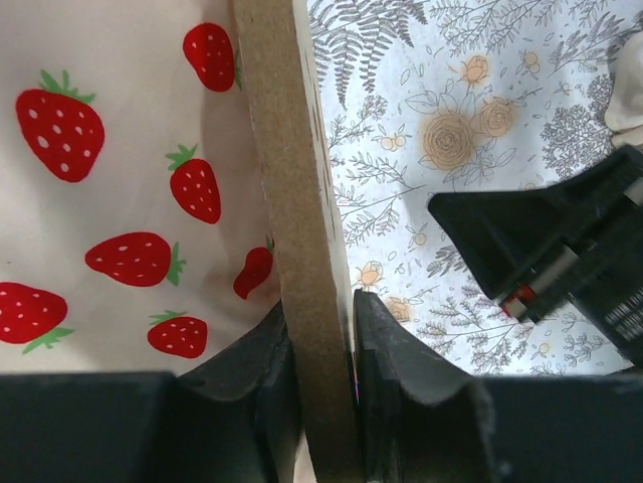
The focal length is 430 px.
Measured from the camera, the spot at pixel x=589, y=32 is 32.3 cm away.
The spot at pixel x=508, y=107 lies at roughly 32.5 cm from the camera.
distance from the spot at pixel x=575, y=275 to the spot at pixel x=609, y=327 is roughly 3.2 cm
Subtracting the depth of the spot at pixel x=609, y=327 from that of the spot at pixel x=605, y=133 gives 13.5 cm.
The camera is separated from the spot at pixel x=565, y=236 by 20.2 cm.
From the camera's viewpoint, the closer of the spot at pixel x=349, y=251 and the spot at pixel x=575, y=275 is the spot at pixel x=575, y=275.
